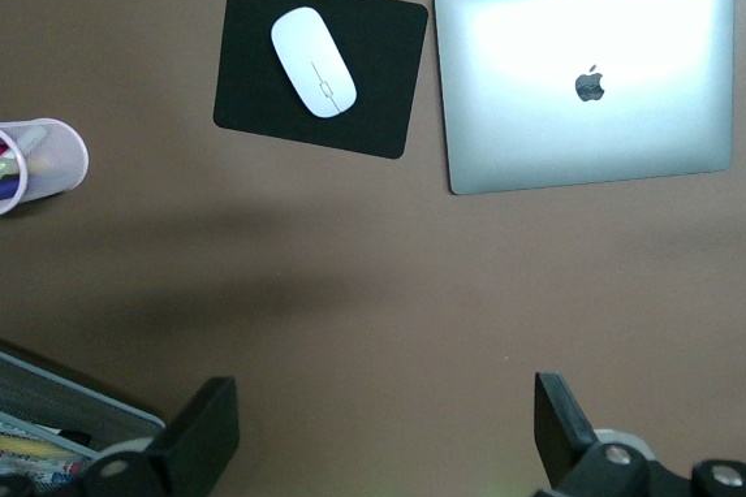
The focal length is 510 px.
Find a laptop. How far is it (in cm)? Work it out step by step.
Pixel: (580, 80)
Endpoints: (442, 93), (731, 66)
Span in pixels = √((731 - 442)² + (93 - 66)²) = 290 px
Actual span ≈ 30.2 cm
Distance = focal length × actual span / span in pixels = 510 × 30.2 / 290 = 53.1 cm
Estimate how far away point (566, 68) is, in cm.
52.1
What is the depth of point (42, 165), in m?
0.49
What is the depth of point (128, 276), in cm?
57.2
